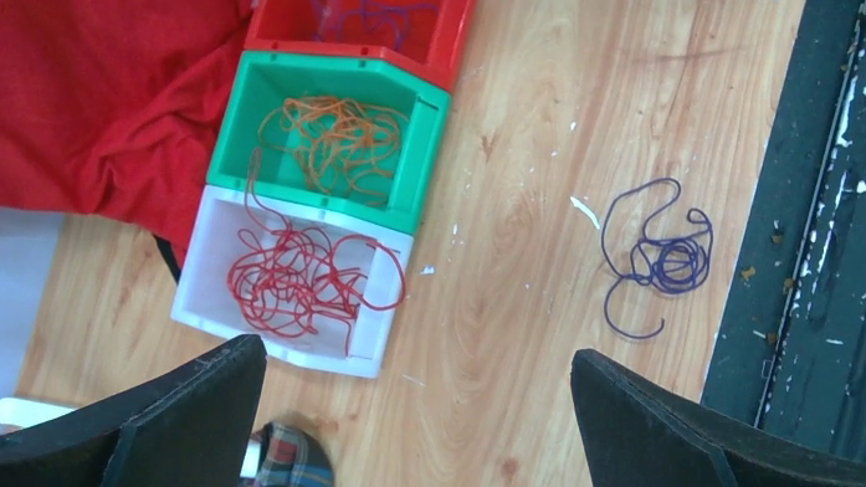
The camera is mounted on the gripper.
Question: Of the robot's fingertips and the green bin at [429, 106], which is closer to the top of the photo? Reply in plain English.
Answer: The green bin at [429, 106] is nearer the top of the photo than the robot's fingertips.

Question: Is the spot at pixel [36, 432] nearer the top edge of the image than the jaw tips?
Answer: No.

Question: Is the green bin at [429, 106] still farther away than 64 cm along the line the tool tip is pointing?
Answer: No.

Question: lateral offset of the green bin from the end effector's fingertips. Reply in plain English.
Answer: Estimate: 0.4 cm to the right.

